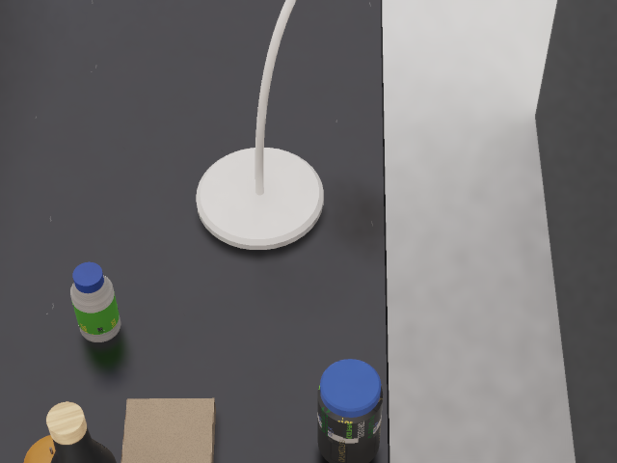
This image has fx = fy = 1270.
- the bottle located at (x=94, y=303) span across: 4 centimetres
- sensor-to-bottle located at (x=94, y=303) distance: 129 centimetres
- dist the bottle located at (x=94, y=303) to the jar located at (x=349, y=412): 30 centimetres
